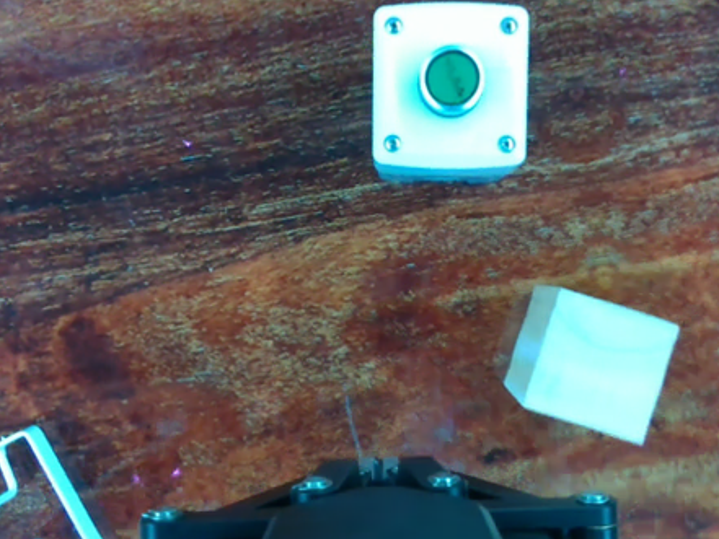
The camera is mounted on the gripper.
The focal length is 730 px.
Q1. Along the viewing direction, how far away is point x=662, y=204?
A1. 40.3 cm

Q2. What's the distance from my viewpoint to point x=379, y=207?
A2. 41.1 cm

Q3. Quick one: depth of point x=667, y=420?
A3. 40.4 cm

Q4. At what distance from the camera does point x=204, y=105 appear?
A4. 41.5 cm

Q5. Find the real distance, not the image one, between point x=313, y=437 and point x=379, y=207.
A5. 13.4 cm

Q6. Give me the depth of point x=418, y=191.
A6. 41.0 cm

Q7. In three-dimensional space, how far apart are point x=667, y=420 and point x=204, y=105?
A7. 31.2 cm

